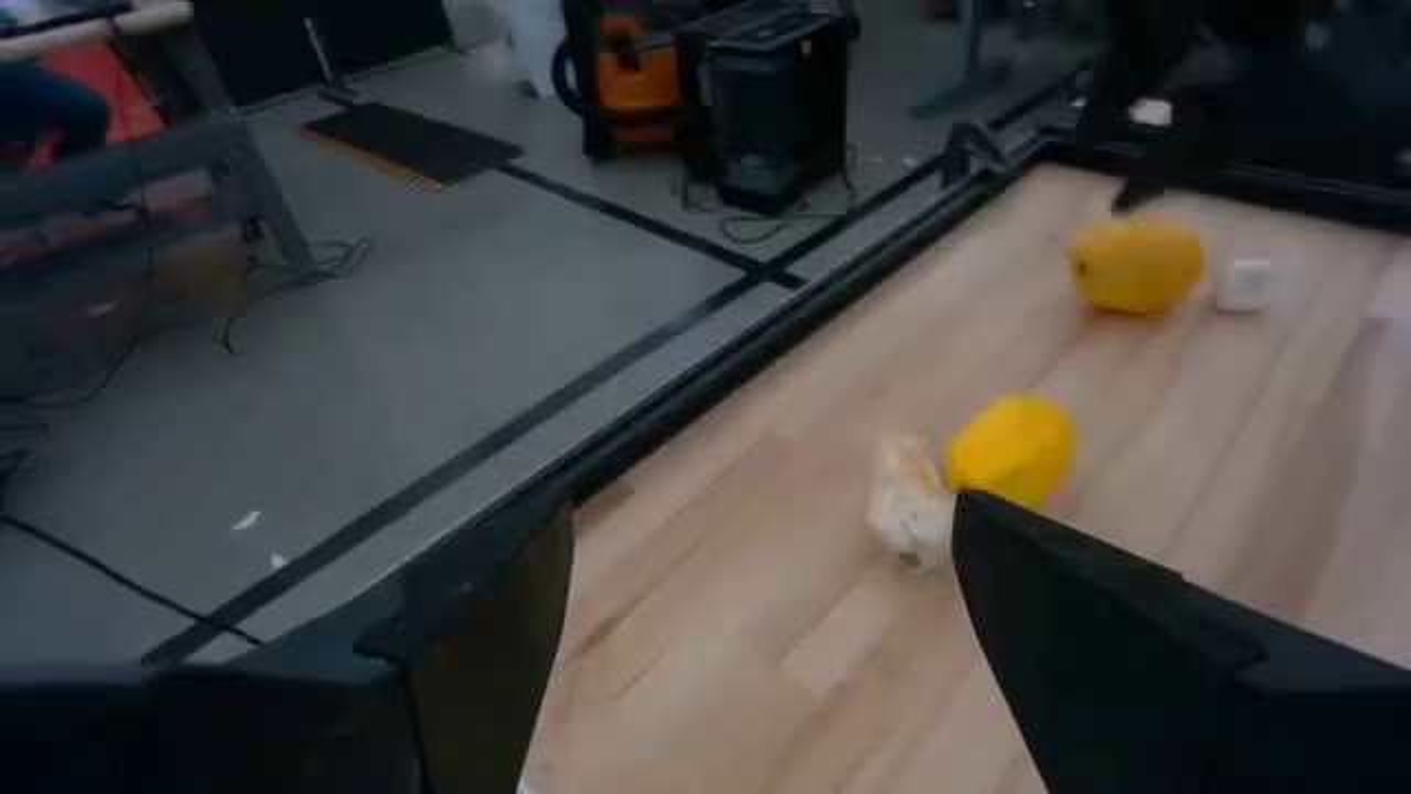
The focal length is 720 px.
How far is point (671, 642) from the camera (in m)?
0.300
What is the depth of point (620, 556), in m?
0.338
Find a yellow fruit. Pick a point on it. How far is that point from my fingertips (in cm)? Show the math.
Where the fingertips would meet: pixel (776, 528), depth ≈ 11.0 cm
Yellow fruit: pixel (1138, 254), depth ≈ 41.4 cm
Forward = object depth - fingertip depth = 41.4 - 11.0 = 30.4 cm
Right of the fingertips ≈ 24.0 cm
Down from the fingertips ≈ -10.6 cm
Total distance = √(forward² + right² + down²) = √(30.4² + 24.0² + (-10.6)²) = 40.2 cm
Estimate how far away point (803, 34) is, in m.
2.128
